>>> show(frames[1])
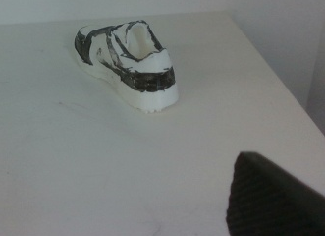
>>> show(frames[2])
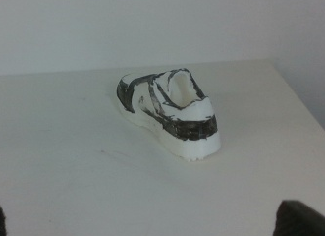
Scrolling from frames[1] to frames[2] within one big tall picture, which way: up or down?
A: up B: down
A

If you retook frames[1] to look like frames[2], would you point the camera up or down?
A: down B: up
B

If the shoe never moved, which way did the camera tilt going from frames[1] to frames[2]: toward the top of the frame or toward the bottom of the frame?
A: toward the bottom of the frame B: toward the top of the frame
B

